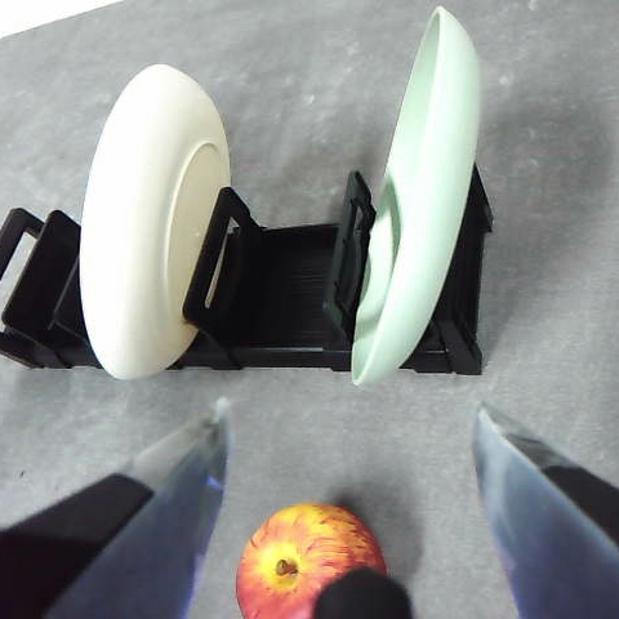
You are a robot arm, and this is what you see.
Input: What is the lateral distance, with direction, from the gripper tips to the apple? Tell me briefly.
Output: Roughly 0.9in to the left for the apple.
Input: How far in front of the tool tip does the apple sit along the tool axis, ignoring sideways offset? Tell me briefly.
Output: Estimated 3.9in.
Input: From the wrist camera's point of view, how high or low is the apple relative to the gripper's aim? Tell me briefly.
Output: 5.7in down.
